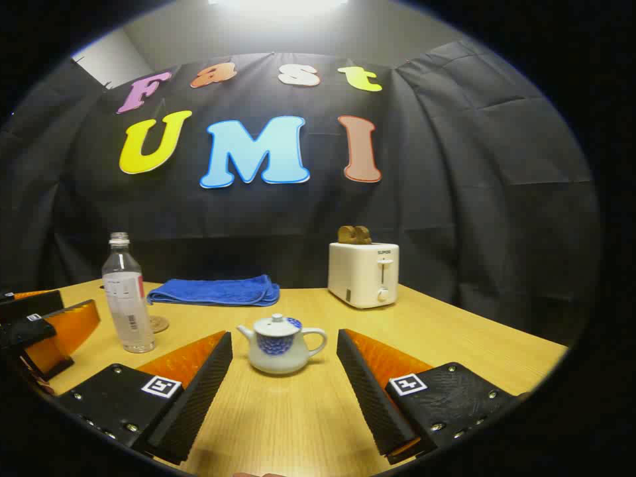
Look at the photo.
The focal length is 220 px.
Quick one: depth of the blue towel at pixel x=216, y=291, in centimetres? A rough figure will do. 48 cm
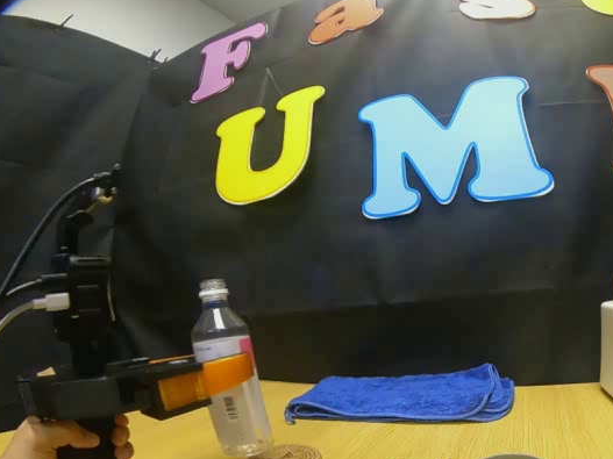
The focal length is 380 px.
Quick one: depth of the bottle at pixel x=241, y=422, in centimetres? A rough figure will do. 29 cm
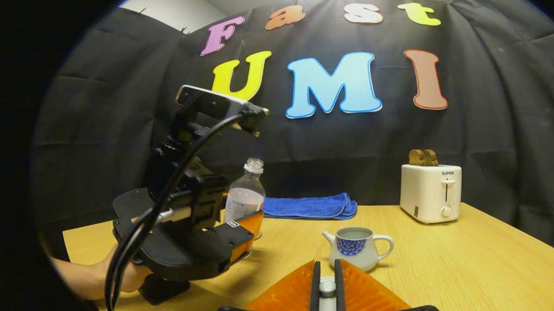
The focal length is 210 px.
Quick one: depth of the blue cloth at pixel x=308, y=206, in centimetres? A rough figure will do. 58 cm
